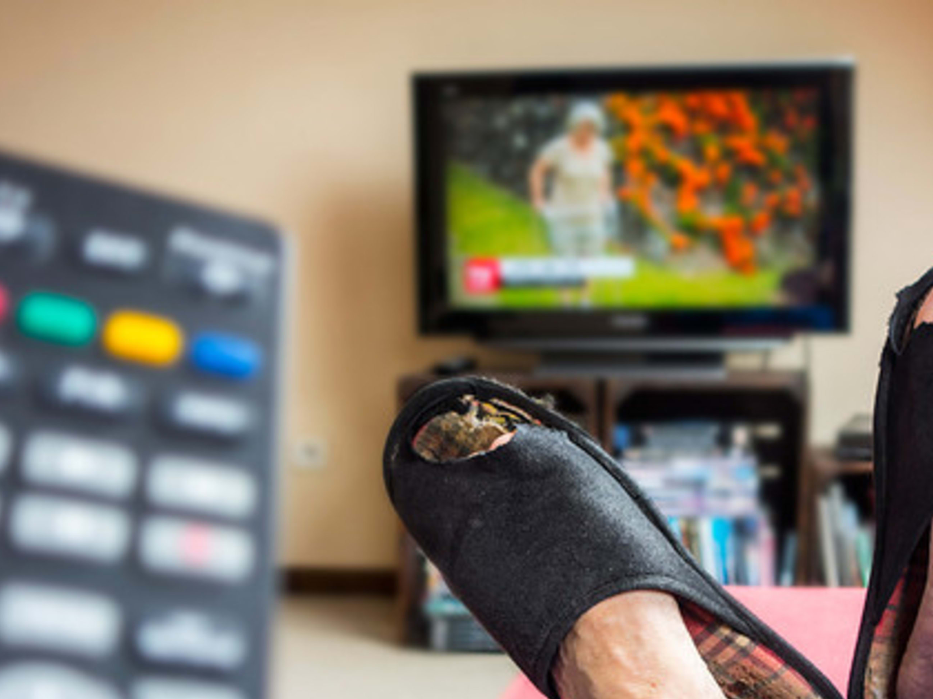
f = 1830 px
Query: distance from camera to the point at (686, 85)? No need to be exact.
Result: 4.2 metres
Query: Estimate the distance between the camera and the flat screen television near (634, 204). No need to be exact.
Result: 4.3 metres
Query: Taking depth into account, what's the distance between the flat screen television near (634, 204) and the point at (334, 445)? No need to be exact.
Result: 1.0 metres
